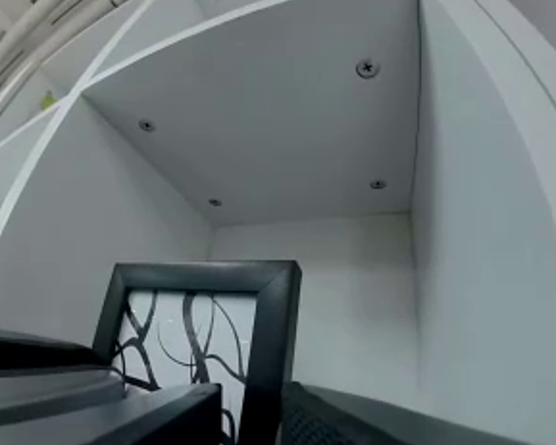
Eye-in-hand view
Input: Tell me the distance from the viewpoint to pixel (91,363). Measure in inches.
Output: 5.0 in
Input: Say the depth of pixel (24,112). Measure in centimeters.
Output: 45.5 cm
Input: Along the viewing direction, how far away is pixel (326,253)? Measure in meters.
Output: 0.327 m
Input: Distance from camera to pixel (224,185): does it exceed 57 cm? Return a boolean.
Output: false
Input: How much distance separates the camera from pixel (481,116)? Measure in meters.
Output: 0.091 m
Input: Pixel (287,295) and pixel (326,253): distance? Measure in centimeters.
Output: 20.9 cm
